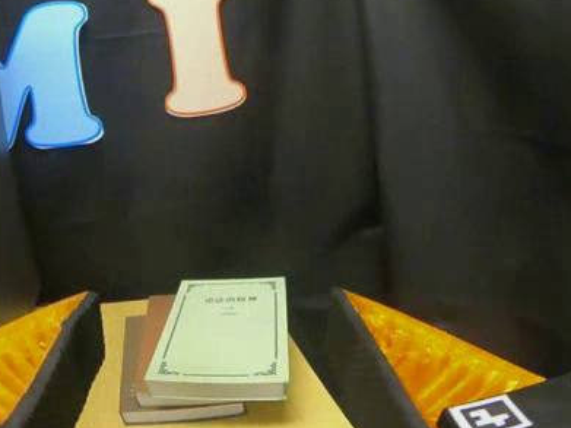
Between the spot at x=194, y=392 and the spot at x=484, y=85, the one that lies farther from the camera is the spot at x=484, y=85.
The spot at x=86, y=202 and the spot at x=484, y=85 are 70 centimetres apart.
Looking through the camera, the spot at x=326, y=246 is about 93 centimetres away.
Of the spot at x=362, y=161 and the spot at x=53, y=418, the one farther from the camera is the spot at x=362, y=161.
The distance between the lens and the spot at x=221, y=19 is 75 centimetres.
In camera coordinates, the spot at x=86, y=202 has a depth of 78 centimetres.
Between the spot at x=53, y=418 and the spot at x=194, y=392, the distance is 44 centimetres.
